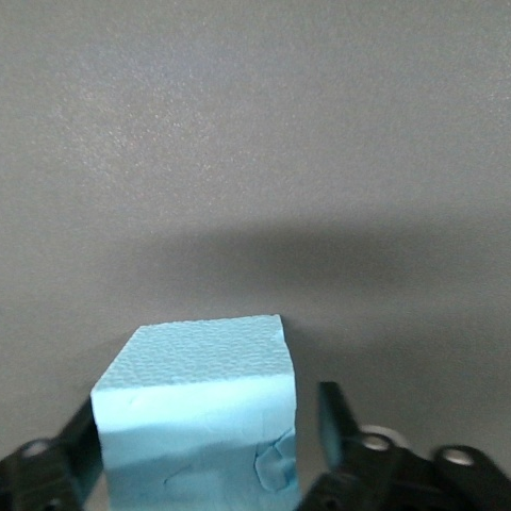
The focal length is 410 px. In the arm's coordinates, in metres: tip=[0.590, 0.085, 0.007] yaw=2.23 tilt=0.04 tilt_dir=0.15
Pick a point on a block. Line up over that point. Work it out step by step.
Block: pixel (195, 416)
Spot straight below the gripper: (220, 416)
Offset right in the image ≈ -0.002 m
Offset up in the image ≈ 0.025 m
Image right, in the arm's axes = (cos(yaw), sin(yaw)) = (cos(2.23), sin(2.23)) = (-0.612, 0.790)
Image up, in the arm's axes = (-sin(yaw), cos(yaw)) = (-0.790, -0.612)
Move = offset right * image right + offset up * image up = -0.002 * (-0.612, 0.790) + 0.025 * (-0.790, -0.612) = (-0.019, -0.017) m
New position = tip + move = (0.590, 0.085) + (-0.019, -0.017) = (0.571, 0.068) m
Distance to move = sqrt((-0.019)^2 + (-0.017)^2) = 0.025 m
Lined up to begin with (within 0.02 m)? 0.025 >= 0.02, so no
